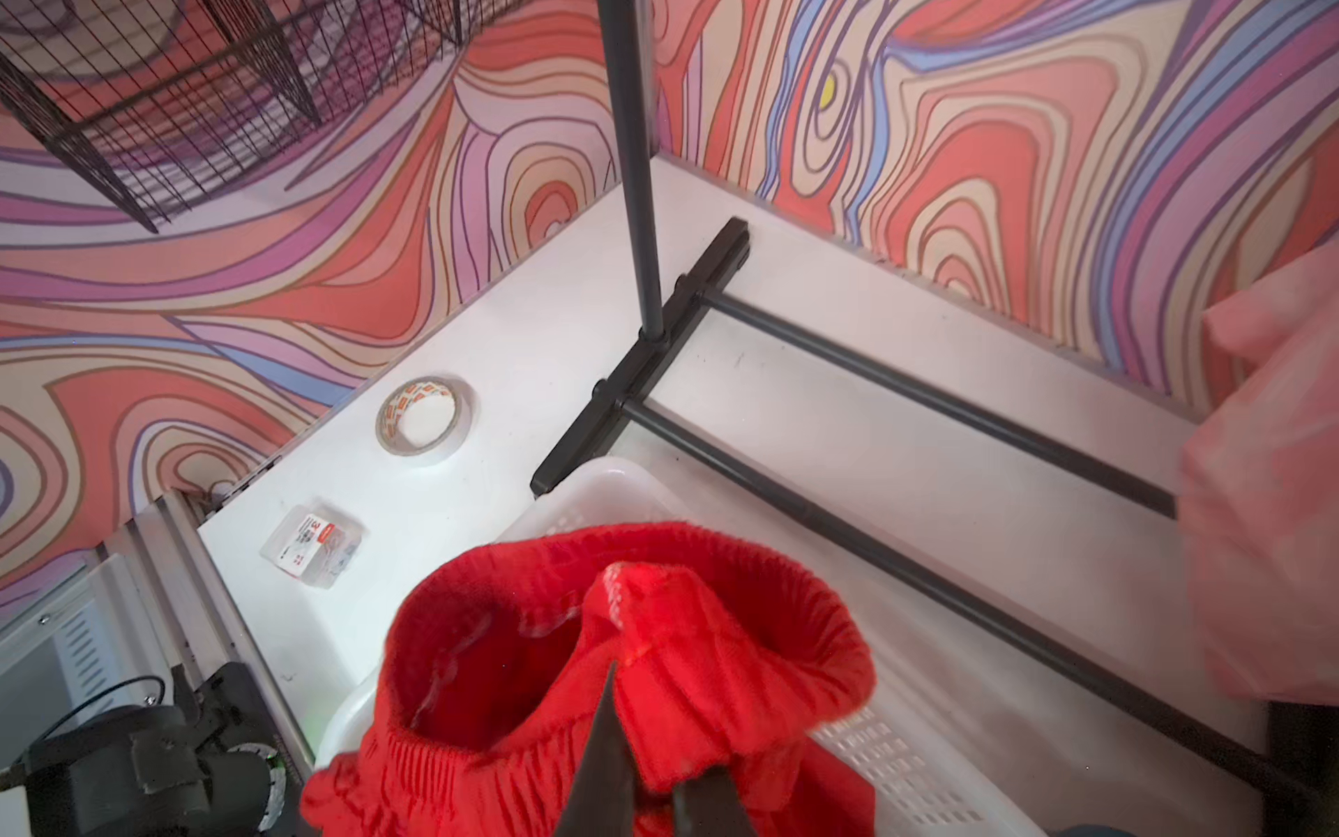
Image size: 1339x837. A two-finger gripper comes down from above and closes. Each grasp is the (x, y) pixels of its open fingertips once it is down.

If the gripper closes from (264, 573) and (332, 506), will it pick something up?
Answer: Yes

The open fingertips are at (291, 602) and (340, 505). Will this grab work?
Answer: Yes

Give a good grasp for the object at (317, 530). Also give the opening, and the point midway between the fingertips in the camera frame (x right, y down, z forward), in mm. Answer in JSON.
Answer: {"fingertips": [[285, 585], [340, 514]], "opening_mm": 70, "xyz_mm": [-316, 116, 445]}

